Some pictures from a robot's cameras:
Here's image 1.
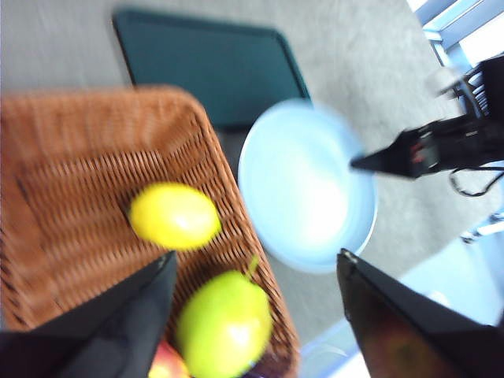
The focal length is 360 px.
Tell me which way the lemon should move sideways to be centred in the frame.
Right
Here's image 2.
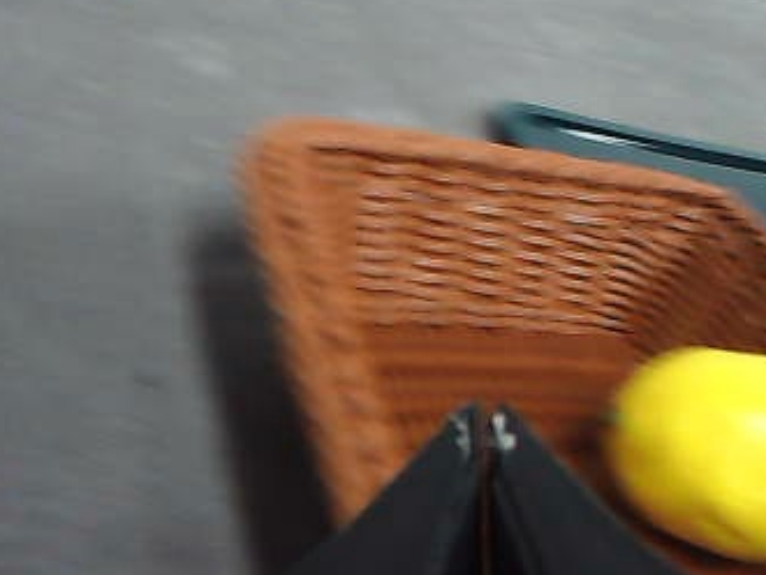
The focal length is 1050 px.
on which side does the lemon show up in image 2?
Right
